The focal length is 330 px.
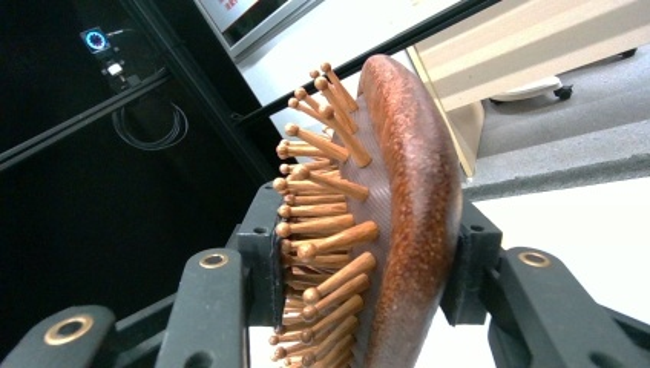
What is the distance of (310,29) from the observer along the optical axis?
1275 millimetres

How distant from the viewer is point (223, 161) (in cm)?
150.7

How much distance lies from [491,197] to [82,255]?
4.742ft

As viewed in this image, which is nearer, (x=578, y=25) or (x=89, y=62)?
(x=578, y=25)

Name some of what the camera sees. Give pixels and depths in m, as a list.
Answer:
- hairbrush (399, 223): 0.071 m

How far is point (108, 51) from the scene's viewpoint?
3.891ft

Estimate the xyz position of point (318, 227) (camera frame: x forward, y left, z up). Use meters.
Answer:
(0.089, 0.002, -0.012)

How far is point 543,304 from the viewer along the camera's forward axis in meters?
0.063

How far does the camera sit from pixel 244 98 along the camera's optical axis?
1333mm

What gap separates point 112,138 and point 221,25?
2.146ft

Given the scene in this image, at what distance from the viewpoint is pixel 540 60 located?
1071 mm

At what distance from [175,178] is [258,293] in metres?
1.420

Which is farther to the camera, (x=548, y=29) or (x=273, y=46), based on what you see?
(x=273, y=46)

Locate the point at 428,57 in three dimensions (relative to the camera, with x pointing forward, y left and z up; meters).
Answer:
(1.195, -0.375, 0.455)

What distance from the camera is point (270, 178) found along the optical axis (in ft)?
4.966

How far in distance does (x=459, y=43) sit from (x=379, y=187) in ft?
4.030

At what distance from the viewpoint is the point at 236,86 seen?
1310 millimetres

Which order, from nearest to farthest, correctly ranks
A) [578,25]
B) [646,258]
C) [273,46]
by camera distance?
[646,258], [578,25], [273,46]
